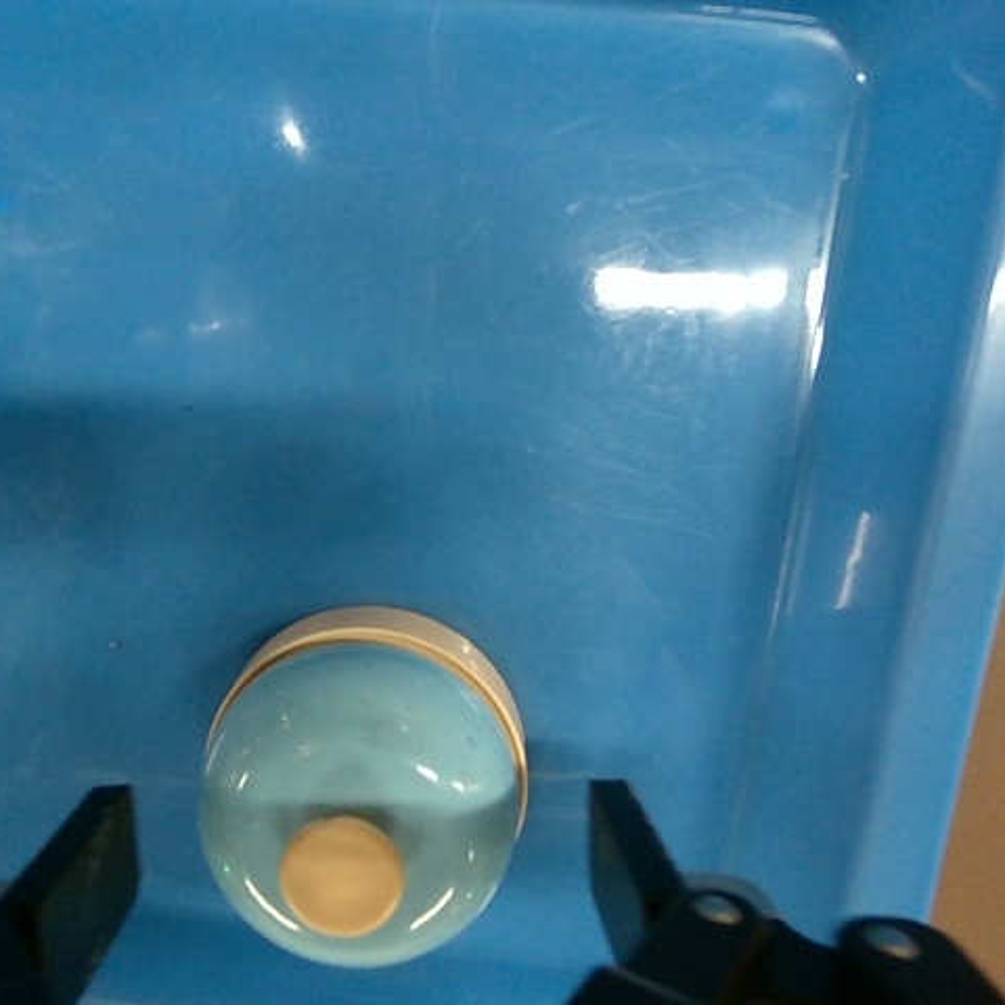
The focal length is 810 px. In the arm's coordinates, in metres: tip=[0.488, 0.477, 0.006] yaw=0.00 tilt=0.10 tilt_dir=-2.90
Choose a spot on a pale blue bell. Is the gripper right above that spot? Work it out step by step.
Pale blue bell: at (363, 786)
Spot straight below the gripper: (361, 800)
Error right in the picture ≈ 0.005 m
Error up in the picture ≈ 0.019 m
Picture right, in the arm's axes = (cos(yaw), sin(yaw)) = (cos(0.00), sin(0.00)) = (1.000, 0.000)
Picture up, in the arm's axes = (-sin(yaw), cos(yaw)) = (0.000, 1.000)
Move = error right * picture right + error up * picture up = 0.005 * (1.000, 0.000) + 0.019 * (0.000, 1.000) = (0.005, 0.019) m
Goal = tip + move = (0.488, 0.477) + (0.005, 0.019) = (0.493, 0.496) m
Length of the move = sqrt(0.005^2 + 0.019^2) = 0.01965 m
Lined up (within 0.02 m)? 0.01965 < 0.02, so yes
